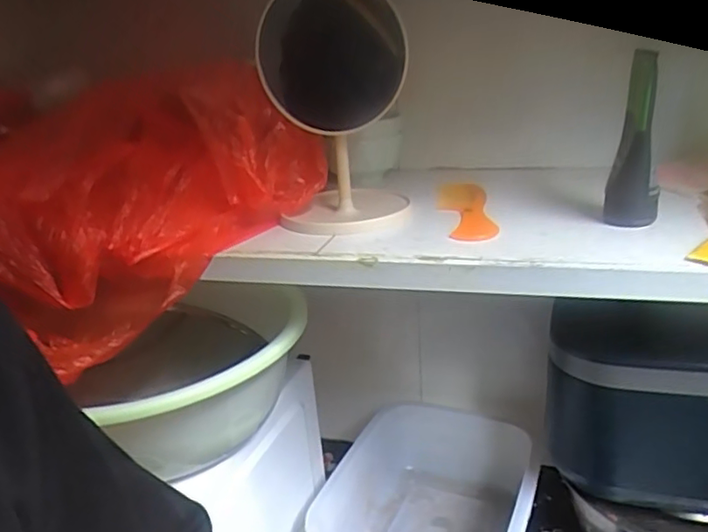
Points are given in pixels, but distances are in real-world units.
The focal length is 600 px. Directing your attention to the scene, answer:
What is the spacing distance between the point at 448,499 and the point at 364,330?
26.4cm

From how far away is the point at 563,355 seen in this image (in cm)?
56.5

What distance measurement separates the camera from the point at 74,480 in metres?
0.239

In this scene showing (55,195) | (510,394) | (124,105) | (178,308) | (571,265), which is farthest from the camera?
(510,394)

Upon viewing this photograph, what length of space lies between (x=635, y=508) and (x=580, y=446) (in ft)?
0.249

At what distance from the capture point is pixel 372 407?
923mm

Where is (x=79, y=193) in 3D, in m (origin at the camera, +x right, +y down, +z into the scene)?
(-0.241, -0.063, 0.522)

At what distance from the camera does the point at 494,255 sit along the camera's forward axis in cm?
45.3

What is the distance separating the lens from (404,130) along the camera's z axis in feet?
1.850

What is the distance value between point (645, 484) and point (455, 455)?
32.1cm

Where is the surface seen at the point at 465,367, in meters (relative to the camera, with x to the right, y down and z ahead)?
(0.155, 0.141, 0.827)

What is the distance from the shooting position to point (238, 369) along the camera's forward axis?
53.3cm

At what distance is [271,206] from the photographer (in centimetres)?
57.8

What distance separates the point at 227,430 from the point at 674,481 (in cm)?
41.6

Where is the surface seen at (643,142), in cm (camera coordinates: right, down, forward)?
(19.1, -8.1, 39.3)

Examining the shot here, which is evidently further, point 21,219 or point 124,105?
point 124,105

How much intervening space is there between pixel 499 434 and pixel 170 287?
507mm

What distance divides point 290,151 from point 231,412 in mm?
246

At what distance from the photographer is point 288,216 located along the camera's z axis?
578mm

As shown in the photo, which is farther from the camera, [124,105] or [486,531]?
[486,531]

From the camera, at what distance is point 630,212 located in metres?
0.448

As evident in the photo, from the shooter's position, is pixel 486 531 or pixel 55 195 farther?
pixel 486 531

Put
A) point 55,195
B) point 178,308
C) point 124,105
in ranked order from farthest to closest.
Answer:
point 178,308 → point 124,105 → point 55,195
